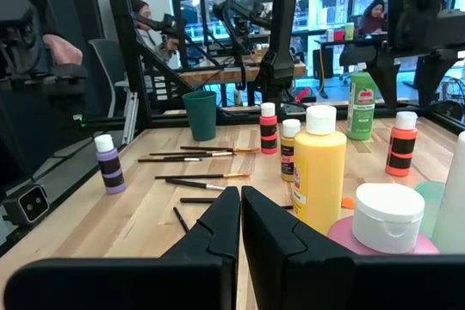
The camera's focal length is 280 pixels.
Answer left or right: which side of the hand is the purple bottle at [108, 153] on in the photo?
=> Left
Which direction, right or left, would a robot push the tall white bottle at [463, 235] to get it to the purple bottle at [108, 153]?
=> Left
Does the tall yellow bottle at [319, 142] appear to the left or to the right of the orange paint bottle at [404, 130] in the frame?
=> Left
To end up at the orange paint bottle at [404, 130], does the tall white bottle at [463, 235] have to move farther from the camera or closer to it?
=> Farther
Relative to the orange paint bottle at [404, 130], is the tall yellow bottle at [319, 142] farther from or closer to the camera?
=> Closer
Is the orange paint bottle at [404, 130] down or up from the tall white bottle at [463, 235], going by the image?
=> Up
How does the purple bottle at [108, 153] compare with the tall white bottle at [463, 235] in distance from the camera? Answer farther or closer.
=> Farther
